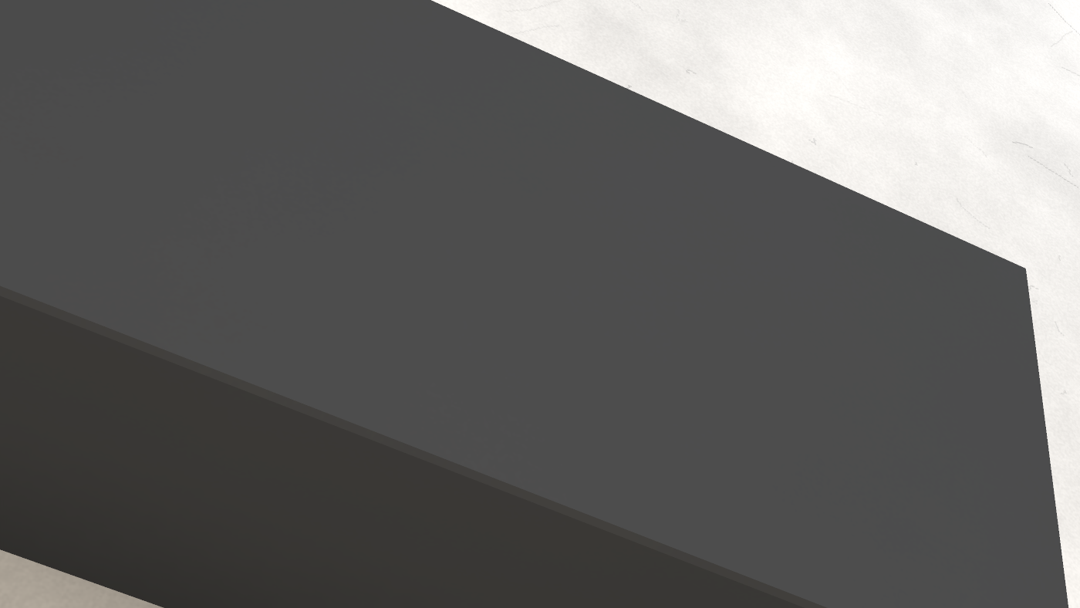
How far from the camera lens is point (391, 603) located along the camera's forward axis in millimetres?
197

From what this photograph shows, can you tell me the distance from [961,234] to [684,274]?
6.97 inches

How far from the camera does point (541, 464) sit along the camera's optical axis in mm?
177

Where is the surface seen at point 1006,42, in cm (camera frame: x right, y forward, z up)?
(15.5, 44.1, 8.7)

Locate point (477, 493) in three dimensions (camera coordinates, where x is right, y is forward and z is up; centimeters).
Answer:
(-0.8, 17.4, -2.5)

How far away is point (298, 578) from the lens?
0.645 ft

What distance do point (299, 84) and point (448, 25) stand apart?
0.113 feet

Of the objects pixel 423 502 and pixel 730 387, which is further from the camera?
pixel 730 387

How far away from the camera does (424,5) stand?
22.8cm

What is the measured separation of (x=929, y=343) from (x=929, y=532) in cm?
3.9

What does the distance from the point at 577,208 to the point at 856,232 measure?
5.6 cm

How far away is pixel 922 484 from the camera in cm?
20.3

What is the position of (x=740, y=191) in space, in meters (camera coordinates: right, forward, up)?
(0.035, 0.230, 0.019)

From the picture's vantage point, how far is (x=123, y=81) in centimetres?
19.0

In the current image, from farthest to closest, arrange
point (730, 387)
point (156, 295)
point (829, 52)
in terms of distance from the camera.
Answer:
point (829, 52) > point (730, 387) > point (156, 295)

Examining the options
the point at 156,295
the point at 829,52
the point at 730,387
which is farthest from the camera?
the point at 829,52

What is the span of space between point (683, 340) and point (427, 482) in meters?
0.05

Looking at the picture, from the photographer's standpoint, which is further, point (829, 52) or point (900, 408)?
point (829, 52)

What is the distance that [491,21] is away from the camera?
1.111 ft

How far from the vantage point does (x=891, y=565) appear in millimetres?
190

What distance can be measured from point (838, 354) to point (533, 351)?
0.06 meters

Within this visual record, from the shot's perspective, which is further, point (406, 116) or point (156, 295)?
point (406, 116)

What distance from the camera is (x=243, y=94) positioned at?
0.20 m
